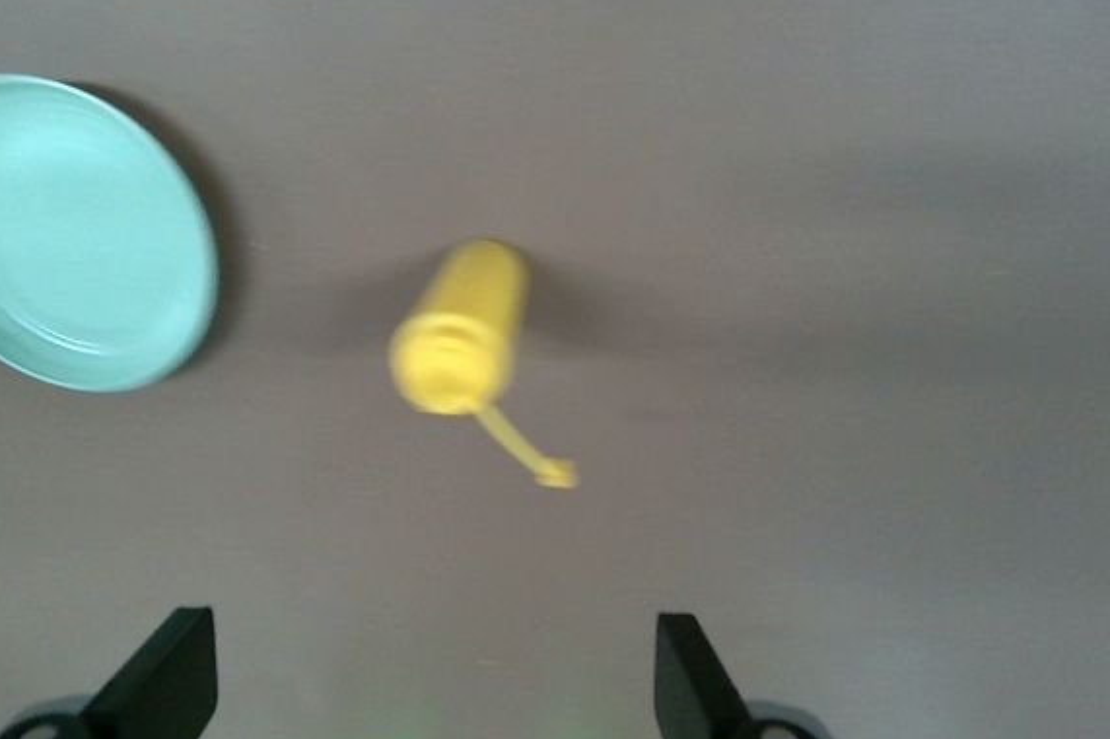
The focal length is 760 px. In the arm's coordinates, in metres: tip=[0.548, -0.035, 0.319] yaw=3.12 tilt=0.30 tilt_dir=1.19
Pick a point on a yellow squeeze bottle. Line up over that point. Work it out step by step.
Yellow squeeze bottle: pixel (451, 352)
Spot straight below the gripper: (525, 251)
Offset right in the image: about -0.024 m
Offset up in the image: about -0.007 m
Image right, in the arm's axes = (cos(yaw), sin(yaw)) = (cos(3.12), sin(3.12)) = (-1.000, 0.022)
Image up, in the arm's axes = (-sin(yaw), cos(yaw)) = (-0.022, -1.000)
Move = offset right * image right + offset up * image up = -0.024 * (-1.000, 0.022) + (-0.007) * (-0.022, -1.000) = (0.024, 0.006) m
New position = tip + move = (0.548, -0.035) + (0.024, 0.006) = (0.572, -0.029) m
Distance to move = sqrt(0.024^2 + 0.006^2) = 0.025 m
Lined up before moving (within 0.02 m)? 0.025 >= 0.02, so no
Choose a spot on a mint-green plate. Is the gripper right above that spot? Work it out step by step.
Mint-green plate: pixel (57, 234)
Spot straight below the gripper: (525, 251)
Offset right in the image: about -0.299 m
Offset up in the image: about 0.009 m
Image right, in the arm's axes = (cos(yaw), sin(yaw)) = (cos(3.12), sin(3.12)) = (-1.000, 0.022)
Image up, in the arm's axes = (-sin(yaw), cos(yaw)) = (-0.022, -1.000)
Move = offset right * image right + offset up * image up = -0.299 * (-1.000, 0.022) + 0.009 * (-0.022, -1.000) = (0.299, -0.016) m
New position = tip + move = (0.548, -0.035) + (0.299, -0.016) = (0.847, -0.051) m
Distance to move = sqrt(0.299^2 + (-0.016)^2) = 0.299 m
Lined up (within 0.02 m)? 0.299 >= 0.02, so no
